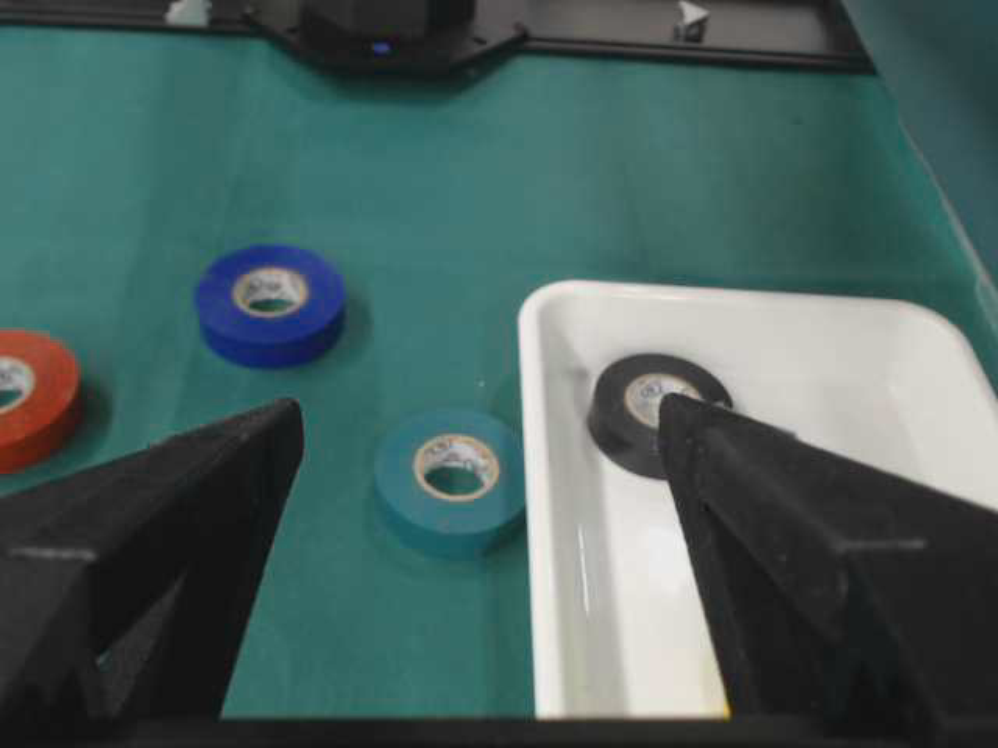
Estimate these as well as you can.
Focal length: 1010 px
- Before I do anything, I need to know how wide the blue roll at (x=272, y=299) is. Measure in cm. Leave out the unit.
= 6.9
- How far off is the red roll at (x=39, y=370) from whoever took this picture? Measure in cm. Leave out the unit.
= 44.7
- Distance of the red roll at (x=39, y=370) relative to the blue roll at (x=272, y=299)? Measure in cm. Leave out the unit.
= 11.6
